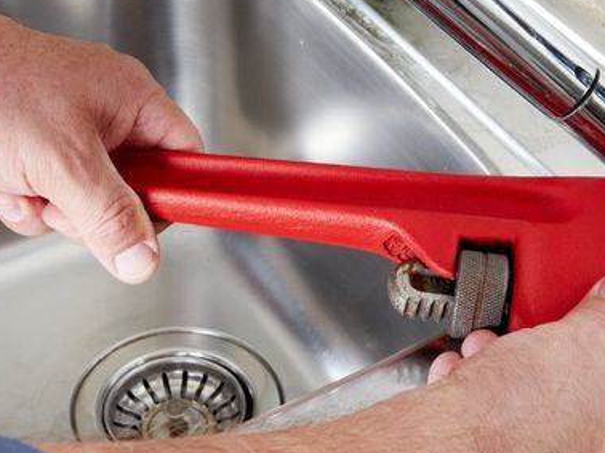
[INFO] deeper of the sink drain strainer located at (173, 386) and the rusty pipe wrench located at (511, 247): sink drain strainer
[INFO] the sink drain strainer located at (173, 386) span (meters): 0.108
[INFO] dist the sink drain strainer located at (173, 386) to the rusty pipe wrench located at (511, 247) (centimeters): 27.5
